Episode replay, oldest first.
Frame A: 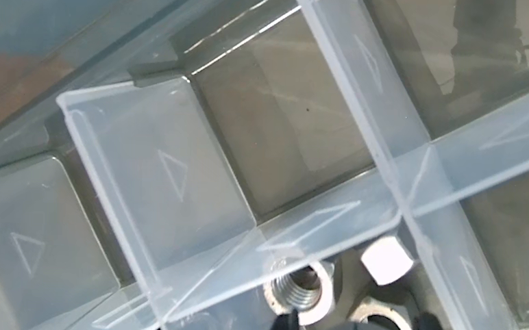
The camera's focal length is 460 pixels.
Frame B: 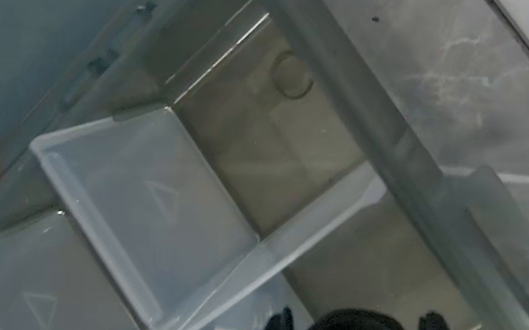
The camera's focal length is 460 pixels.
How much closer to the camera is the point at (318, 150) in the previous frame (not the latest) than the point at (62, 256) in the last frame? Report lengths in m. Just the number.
0.047
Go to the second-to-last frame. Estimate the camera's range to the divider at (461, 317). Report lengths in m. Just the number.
0.103
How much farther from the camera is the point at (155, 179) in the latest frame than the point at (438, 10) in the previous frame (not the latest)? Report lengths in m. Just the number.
0.026
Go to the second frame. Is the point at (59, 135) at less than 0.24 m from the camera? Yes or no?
yes
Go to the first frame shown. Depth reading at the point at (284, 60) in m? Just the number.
0.164
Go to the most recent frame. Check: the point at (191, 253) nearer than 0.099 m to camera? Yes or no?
no
